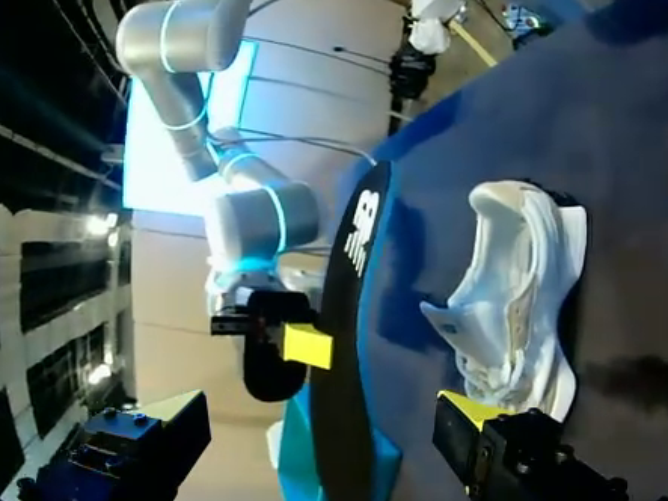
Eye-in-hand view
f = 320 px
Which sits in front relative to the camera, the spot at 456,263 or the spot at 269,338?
the spot at 269,338
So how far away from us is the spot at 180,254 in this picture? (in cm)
218.4 cm
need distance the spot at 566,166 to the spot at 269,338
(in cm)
35.6 cm
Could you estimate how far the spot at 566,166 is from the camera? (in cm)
27.6 cm
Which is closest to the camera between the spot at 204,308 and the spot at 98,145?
the spot at 204,308
